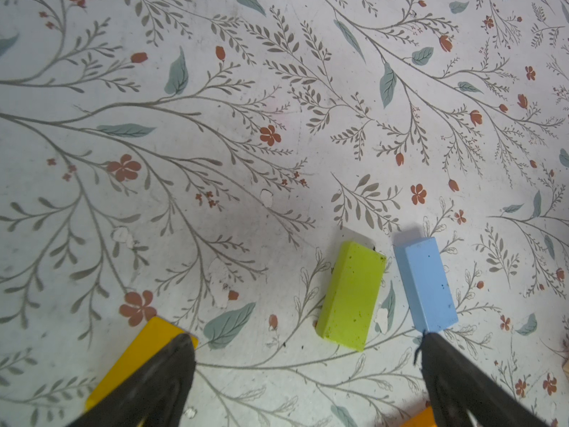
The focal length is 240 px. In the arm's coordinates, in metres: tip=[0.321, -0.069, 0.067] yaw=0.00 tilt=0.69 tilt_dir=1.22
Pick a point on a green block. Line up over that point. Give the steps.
Green block: at (351, 295)
Where the gripper would land: (280, 311)
Gap right in the image ≈ 0.044 m
Gap up in the image ≈ 0.009 m
Image right, in the arm's axes = (cos(yaw), sin(yaw)) = (cos(0.00), sin(0.00)) = (1.000, 0.000)
Image up, in the arm's axes = (-sin(yaw), cos(yaw)) = (0.000, 1.000)
Move = gap right · image right + gap up · image up = 0.044 · (1.000, 0.000) + 0.009 · (0.000, 1.000) = (0.044, 0.009) m
Goal = tip + move = (0.321, -0.069) + (0.044, 0.009) = (0.365, -0.060) m
Length of the move = √(0.044² + 0.009²) = 0.045 m
Lined up before moving (within 0.02 m)? 0.045 ≥ 0.02, so no
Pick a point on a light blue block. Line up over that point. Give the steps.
Light blue block: at (426, 286)
Where the gripper would land: (280, 311)
Gap right in the image ≈ 0.104 m
Gap up in the image ≈ 0.012 m
Image right, in the arm's axes = (cos(yaw), sin(yaw)) = (cos(0.00), sin(0.00)) = (1.000, 0.000)
Image up, in the arm's axes = (-sin(yaw), cos(yaw)) = (0.000, 1.000)
Move = gap right · image right + gap up · image up = 0.104 · (1.000, 0.000) + 0.012 · (0.000, 1.000) = (0.104, 0.012) m
Goal = tip + move = (0.321, -0.069) + (0.104, 0.012) = (0.425, -0.057) m
Length of the move = √(0.104² + 0.012²) = 0.105 m
Lined up before moving (within 0.02 m)? 0.105 ≥ 0.02, so no
